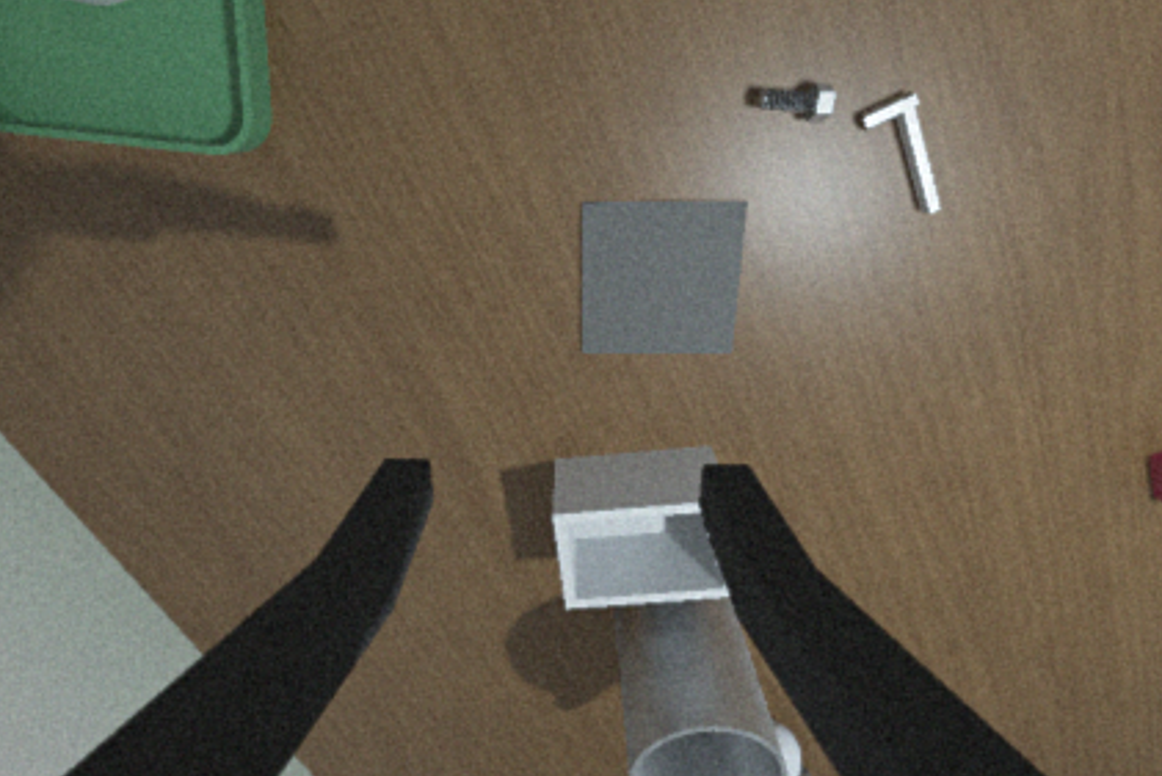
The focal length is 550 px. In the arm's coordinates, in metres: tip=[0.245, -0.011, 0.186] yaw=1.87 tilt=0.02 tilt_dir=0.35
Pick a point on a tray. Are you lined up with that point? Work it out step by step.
Tray: pixel (125, 45)
Going straight down, the gripper lands at: (568, 258)
Error right in the image ≈ -0.217 m
Error up in the image ≈ 0.104 m
Image right, in the arm's axes = (cos(yaw), sin(yaw)) = (cos(1.87), sin(1.87)) = (-0.295, 0.956)
Image up, in the arm's axes = (-sin(yaw), cos(yaw)) = (-0.956, -0.295)
Move = error right × image right + error up × image up = -0.217 × (-0.295, 0.956) + 0.104 × (-0.956, -0.295) = (-0.035, -0.238) m
New position = tip + move = (0.245, -0.011) + (-0.035, -0.238) = (0.210, -0.249) m
Length of the move = √((-0.035)² + (-0.238)²) = 0.241 m
Lined up (within 0.02 m)? 0.241 ≥ 0.02, so no
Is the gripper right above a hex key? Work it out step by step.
Hex key: pixel (909, 142)
Going straight down, the gripper lands at: (568, 258)
Error right in the image ≈ 0.168 m
Error up in the image ≈ 0.063 m
Image right, in the arm's axes = (cos(yaw), sin(yaw)) = (cos(1.87), sin(1.87)) = (-0.295, 0.956)
Image up, in the arm's axes = (-sin(yaw), cos(yaw)) = (-0.956, -0.295)
Move = error right × image right + error up × image up = 0.168 × (-0.295, 0.956) + 0.063 × (-0.956, -0.295) = (-0.110, 0.142) m
New position = tip + move = (0.245, -0.011) + (-0.110, 0.142) = (0.135, 0.131) m
Length of the move = √((-0.110)² + 0.142²) = 0.180 m
Lined up (within 0.02 m)? 0.180 ≥ 0.02, so no
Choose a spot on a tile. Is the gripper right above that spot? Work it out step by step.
Tile: pixel (661, 277)
Going straight down, the gripper lands at: (568, 258)
Error right in the image ≈ 0.051 m
Error up in the image ≈ -0.009 m
Image right, in the arm's axes = (cos(yaw), sin(yaw)) = (cos(1.87), sin(1.87)) = (-0.295, 0.956)
Image up, in the arm's axes = (-sin(yaw), cos(yaw)) = (-0.956, -0.295)
Move = error right × image right + error up × image up = 0.051 × (-0.295, 0.956) + (-0.009) × (-0.956, -0.295) = (-0.006, 0.051) m
New position = tip + move = (0.245, -0.011) + (-0.006, 0.051) = (0.239, 0.040) m
Length of the move = √((-0.006)² + 0.051²) = 0.051 m
Lined up (within 0.02 m)? 0.051 ≥ 0.02, so no
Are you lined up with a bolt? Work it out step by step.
Bolt: pixel (801, 100)
Going straight down, the gripper lands at: (568, 258)
Error right in the image ≈ 0.110 m
Error up in the image ≈ 0.081 m
Image right, in the arm's axes = (cos(yaw), sin(yaw)) = (cos(1.87), sin(1.87)) = (-0.295, 0.956)
Image up, in the arm's axes = (-sin(yaw), cos(yaw)) = (-0.956, -0.295)
Move = error right × image right + error up × image up = 0.110 × (-0.295, 0.956) + 0.081 × (-0.956, -0.295) = (-0.110, 0.081) m
New position = tip + move = (0.245, -0.011) + (-0.110, 0.081) = (0.135, 0.070) m
Length of the move = √((-0.110)² + 0.081²) = 0.137 m
Lined up (within 0.02 m)? 0.137 ≥ 0.02, so no
